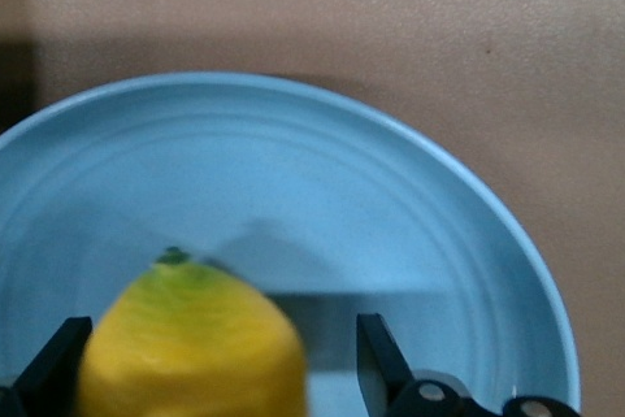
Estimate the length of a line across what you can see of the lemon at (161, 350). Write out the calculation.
Physical size: about 5.1 cm
Endpoints: (85, 350), (302, 350)
Size in pixels = 302 - 85 = 217 px
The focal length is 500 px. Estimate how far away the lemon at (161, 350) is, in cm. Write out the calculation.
Distance = focal length * physical size / size in pixels = 500 * 5.1 / 217 = 11.8 cm
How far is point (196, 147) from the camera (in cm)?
13.8
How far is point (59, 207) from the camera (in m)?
0.142
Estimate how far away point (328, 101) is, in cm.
12.2
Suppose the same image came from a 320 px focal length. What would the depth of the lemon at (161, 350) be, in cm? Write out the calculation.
Distance = focal length * physical size / size in pixels = 320 * 5.1 / 217 = 7.5 cm
